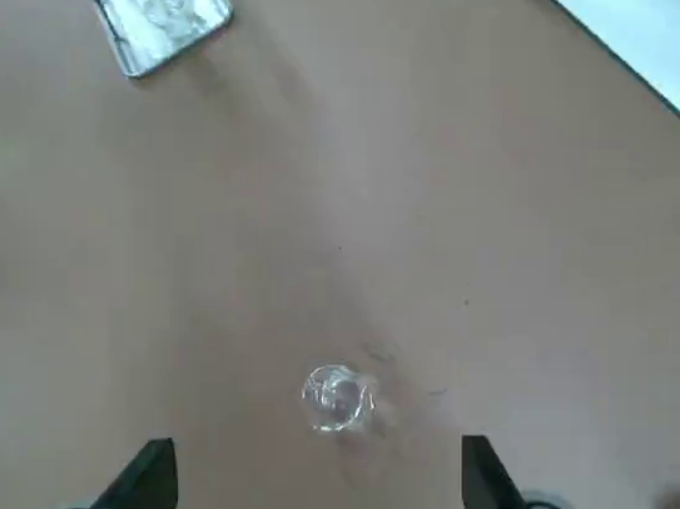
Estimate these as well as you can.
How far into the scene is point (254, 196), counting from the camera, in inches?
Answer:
25.1 inches
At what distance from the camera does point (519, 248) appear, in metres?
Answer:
0.520 metres
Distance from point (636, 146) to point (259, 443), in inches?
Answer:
20.6 inches
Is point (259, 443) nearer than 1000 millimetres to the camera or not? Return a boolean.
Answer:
True
